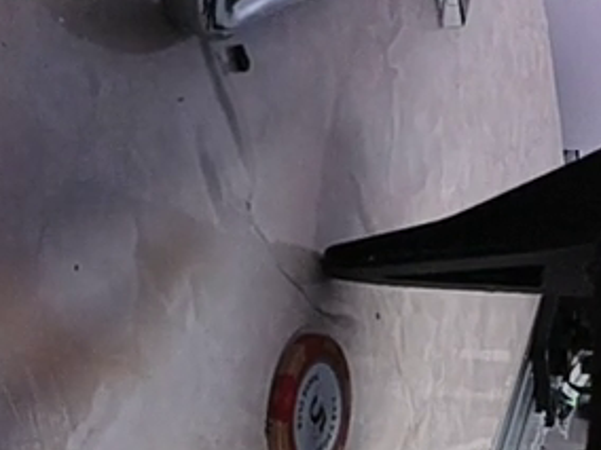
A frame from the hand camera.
1. How far into the scene is the spot at pixel <180, 368>, counting from the camera in mm? A rough figure will do. Leave out the unit.
137
2. How far from the spot at pixel <180, 368> is the spot at pixel <83, 197> in mm? A rough figure will do. Leave out the unit.
40
3. From this vantage point, how far off is the spot at pixel <335, 301> in mm? A rough figure will do. Leave out the unit.
197
4. Quick one: depth of the spot at pixel <470, 39> in mm? A rough figure will do. Leave out the unit.
338
5. The spot at pixel <83, 197> nearer to the lens than the spot at pixel <193, 284>? Write 1 for yes and 0 for no.
1
6. What's the distance to the spot at pixel <157, 406> from the camera position in mm? A rough figure will do. Leave out the unit.
130
